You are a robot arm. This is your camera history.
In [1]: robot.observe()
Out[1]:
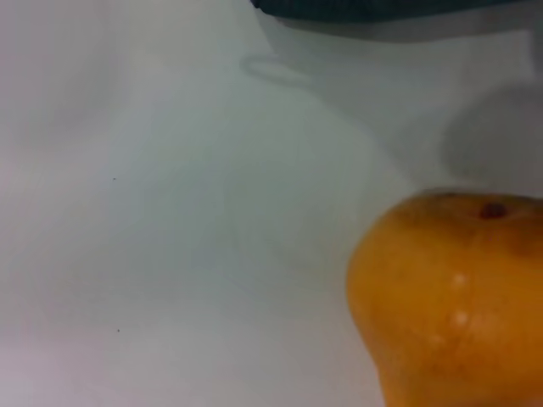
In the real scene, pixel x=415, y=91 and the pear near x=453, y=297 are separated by 96 millimeters, point to point.
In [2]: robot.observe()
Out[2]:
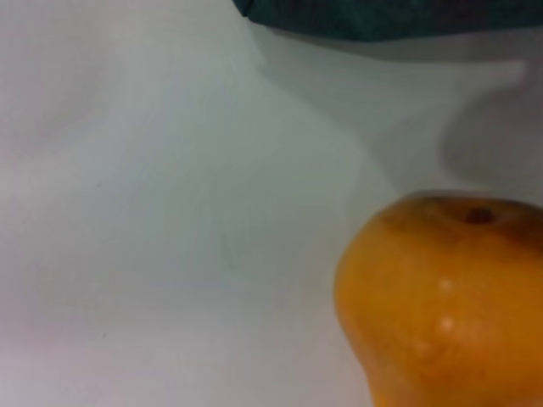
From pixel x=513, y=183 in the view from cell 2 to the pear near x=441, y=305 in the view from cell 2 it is 84 millimeters.
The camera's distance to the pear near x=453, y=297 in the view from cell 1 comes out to 133 millimeters.
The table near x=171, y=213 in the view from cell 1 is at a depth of 206 millimeters.
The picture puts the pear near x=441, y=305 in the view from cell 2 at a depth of 131 millimeters.
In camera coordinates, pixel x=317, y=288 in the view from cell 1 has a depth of 200 millimeters.
